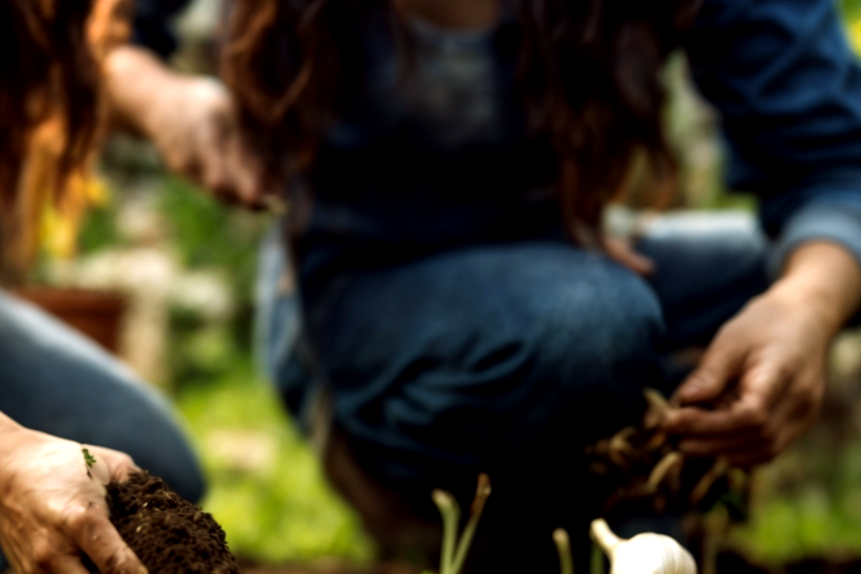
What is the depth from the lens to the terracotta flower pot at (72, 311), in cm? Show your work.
Edge pixels: (16, 290), (120, 353)
Physical span across the view: about 30.6 cm
Span in the image = sqrt((120 - 16)^2 + (353 - 290)^2) = 122 px
Focal length: about 1470 px
Distance = focal length * physical span / span in the image = 1470 * 30.6 / 122 = 368.7 cm
